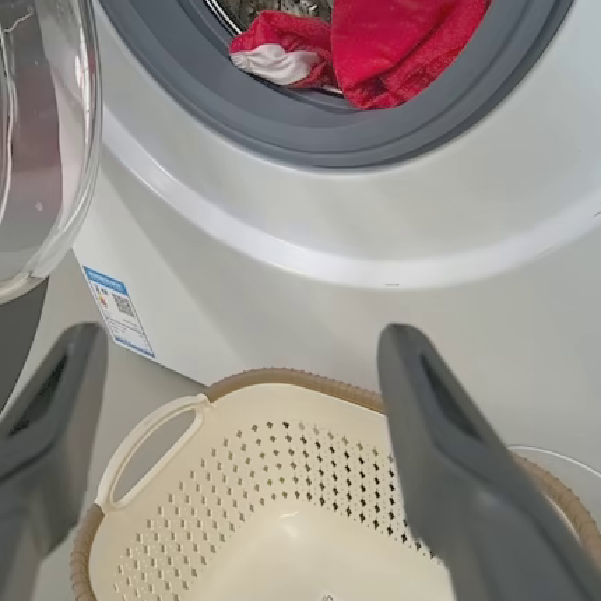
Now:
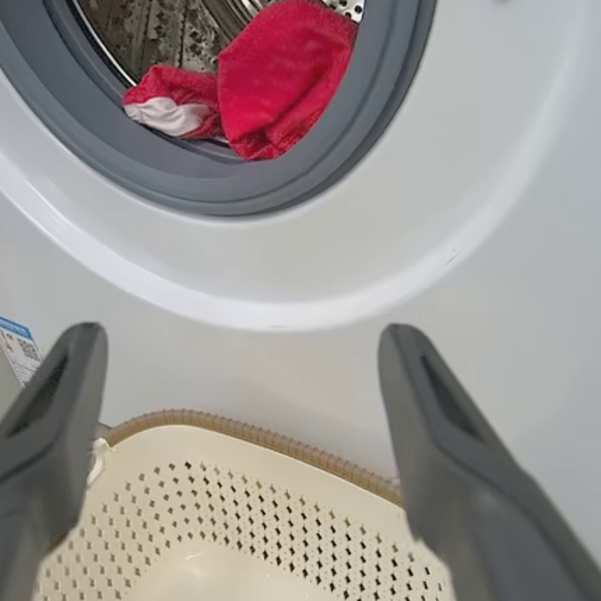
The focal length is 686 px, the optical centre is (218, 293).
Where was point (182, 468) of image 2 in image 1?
[280, 427]
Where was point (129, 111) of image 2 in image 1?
[235, 59]
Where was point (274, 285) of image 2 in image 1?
[387, 242]
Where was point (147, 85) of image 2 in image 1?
[255, 32]
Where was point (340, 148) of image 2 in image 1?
[474, 93]
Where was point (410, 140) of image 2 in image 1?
[556, 83]
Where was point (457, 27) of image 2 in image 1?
out of view
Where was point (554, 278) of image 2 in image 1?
out of view
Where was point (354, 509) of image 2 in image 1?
hidden
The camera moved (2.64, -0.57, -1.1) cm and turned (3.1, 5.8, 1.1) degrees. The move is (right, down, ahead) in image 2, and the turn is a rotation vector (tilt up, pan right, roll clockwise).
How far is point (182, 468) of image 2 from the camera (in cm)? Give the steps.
In image 1: (280, 427)
Lens distortion: small
With the camera's turn undone = (280, 427) rotated by (-3.1, -5.8, -1.1) degrees = (214, 465)
Parallax in x = 214 - 182 = 32 px
Pixels from centre = 214 - 218 = -4 px
Depth = (focal length * move right - pixels from centre * move ahead) / parallax = (686 * 2.64 - (-4) * (-1.1)) / 32 = (1811.04 - 4.4) / 32 = 1806.64 / 32 = 56.5 cm
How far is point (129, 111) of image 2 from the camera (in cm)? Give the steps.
In image 1: (235, 59)
Lens distortion: small
With the camera's turn undone = (235, 59) rotated by (-3.1, -5.8, -1.1) degrees = (162, 100)
Parallax in x = 162 - 129 = 33 px
Pixels from centre = 162 - 218 = -56 px
Depth = (focal length * move right - pixels from centre * move ahead) / parallax = (686 * 2.64 - (-56) * (-1.1)) / 33 = (1811.04 - 61.6) / 33 = 1749.44 / 33 = 53.0 cm
